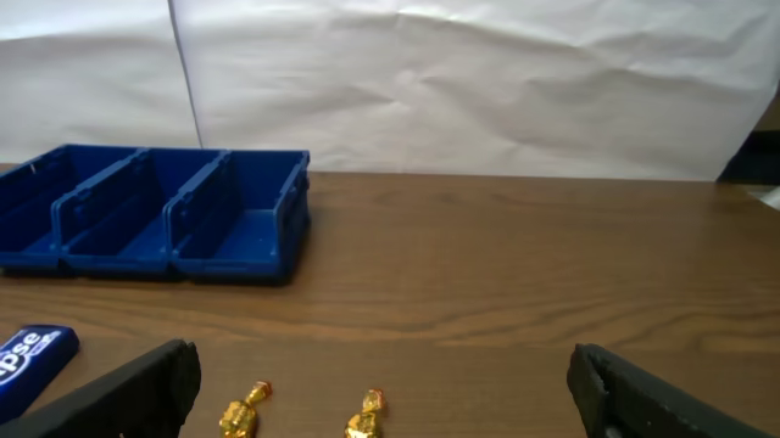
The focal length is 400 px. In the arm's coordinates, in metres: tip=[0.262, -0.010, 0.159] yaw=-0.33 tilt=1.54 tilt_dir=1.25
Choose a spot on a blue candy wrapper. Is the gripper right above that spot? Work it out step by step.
Blue candy wrapper: pixel (29, 357)
Spot straight below the gripper: below the picture
Error right in the picture ≈ -0.248 m
Error up in the picture ≈ 0.113 m
Picture right, in the arm's axes = (cos(yaw), sin(yaw)) = (cos(-0.33), sin(-0.33)) = (0.946, -0.324)
Picture up, in the arm's axes = (-sin(yaw), cos(yaw)) = (0.324, 0.946)
Move = error right * picture right + error up * picture up = -0.248 * (0.946, -0.324) + 0.113 * (0.324, 0.946) = (-0.198, 0.187) m
Goal = tip + move = (0.262, -0.010) + (-0.198, 0.187) = (0.064, 0.177) m
Distance to move = sqrt((-0.198)^2 + 0.187^2) = 0.272 m
Lined up (within 0.02 m)? 0.272 >= 0.02, so no
